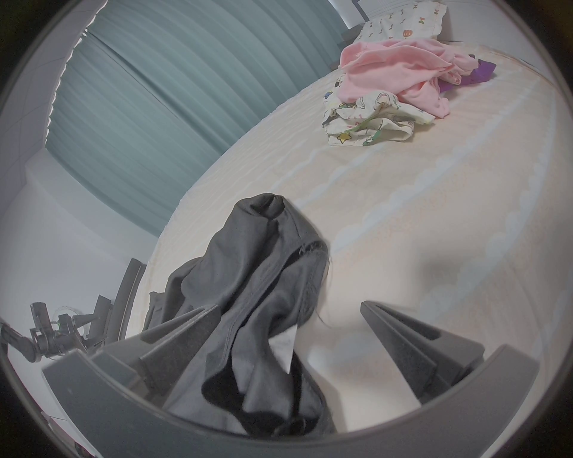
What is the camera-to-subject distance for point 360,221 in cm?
12.3

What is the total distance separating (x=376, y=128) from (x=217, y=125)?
4.850 ft

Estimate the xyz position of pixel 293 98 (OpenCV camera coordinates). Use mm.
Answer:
(45, -762, 736)

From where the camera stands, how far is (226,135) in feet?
4.06

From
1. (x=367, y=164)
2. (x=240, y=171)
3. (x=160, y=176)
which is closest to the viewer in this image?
(x=367, y=164)

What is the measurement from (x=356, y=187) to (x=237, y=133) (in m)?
1.47

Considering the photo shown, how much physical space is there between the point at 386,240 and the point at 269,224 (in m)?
0.12

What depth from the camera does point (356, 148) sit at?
174 mm

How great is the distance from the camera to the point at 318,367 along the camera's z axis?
8.2 cm

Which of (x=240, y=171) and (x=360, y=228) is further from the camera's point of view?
(x=240, y=171)

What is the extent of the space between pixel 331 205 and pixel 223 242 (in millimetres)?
135

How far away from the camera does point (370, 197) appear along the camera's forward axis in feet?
0.42

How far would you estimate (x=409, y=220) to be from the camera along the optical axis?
0.10 m

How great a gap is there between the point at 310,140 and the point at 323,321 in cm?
28.2

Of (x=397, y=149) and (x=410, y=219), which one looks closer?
(x=410, y=219)

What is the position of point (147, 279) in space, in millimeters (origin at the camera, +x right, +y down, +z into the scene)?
(-668, 243, 569)

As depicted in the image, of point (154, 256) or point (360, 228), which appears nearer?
point (360, 228)

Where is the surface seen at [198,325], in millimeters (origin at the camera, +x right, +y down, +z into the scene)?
(-46, 51, 68)

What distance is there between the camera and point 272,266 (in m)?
0.15

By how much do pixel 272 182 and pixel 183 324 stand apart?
237 millimetres

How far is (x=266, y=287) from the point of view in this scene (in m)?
0.14

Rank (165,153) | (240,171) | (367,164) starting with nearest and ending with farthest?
(367,164) → (240,171) → (165,153)

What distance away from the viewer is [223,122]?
1.15m
